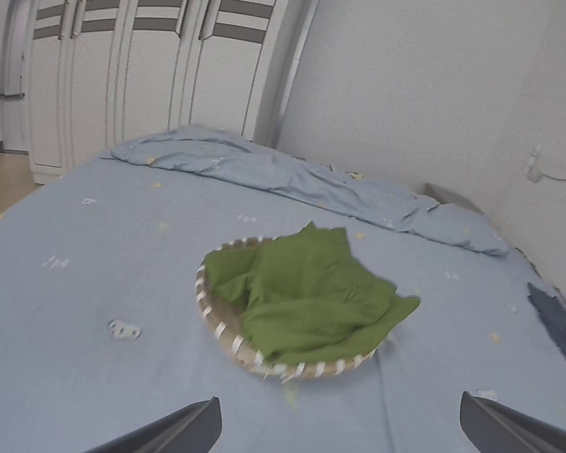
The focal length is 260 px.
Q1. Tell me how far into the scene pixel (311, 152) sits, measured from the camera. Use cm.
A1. 182.7

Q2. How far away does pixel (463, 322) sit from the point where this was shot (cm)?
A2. 47.9

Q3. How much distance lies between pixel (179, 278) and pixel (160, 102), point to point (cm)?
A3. 118.2

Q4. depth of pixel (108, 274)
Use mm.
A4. 426

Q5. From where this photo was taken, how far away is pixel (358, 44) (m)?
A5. 1.470

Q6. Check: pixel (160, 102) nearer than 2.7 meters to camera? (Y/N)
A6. Y

